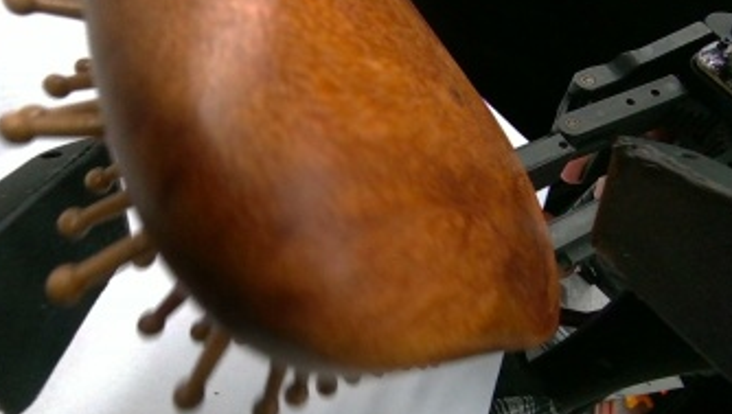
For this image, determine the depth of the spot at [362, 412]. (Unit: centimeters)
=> 23.8cm
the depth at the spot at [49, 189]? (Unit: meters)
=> 0.065m
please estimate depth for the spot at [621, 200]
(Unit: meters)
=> 0.085m
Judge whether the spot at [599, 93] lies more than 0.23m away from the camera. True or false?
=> false
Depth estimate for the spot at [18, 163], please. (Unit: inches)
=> 7.8in
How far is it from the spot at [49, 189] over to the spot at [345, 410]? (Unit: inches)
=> 7.9in
